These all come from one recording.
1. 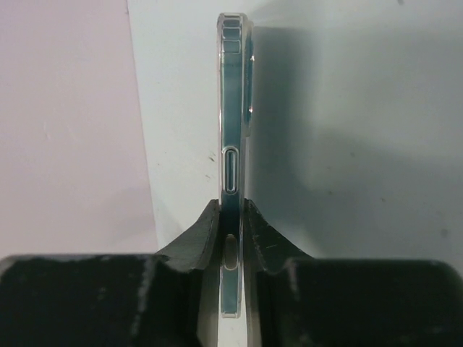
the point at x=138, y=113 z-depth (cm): 42.2
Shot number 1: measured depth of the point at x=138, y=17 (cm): 33.3
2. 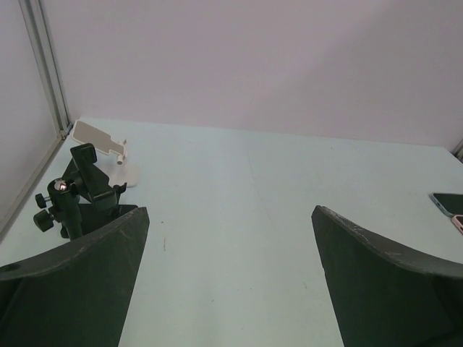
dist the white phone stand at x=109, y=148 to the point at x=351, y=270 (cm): 50.1
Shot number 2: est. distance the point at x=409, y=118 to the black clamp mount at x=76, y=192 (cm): 87.5
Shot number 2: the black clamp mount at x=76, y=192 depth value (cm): 32.4
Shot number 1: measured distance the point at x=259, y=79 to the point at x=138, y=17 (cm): 25.6
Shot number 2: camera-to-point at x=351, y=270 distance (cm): 10.1
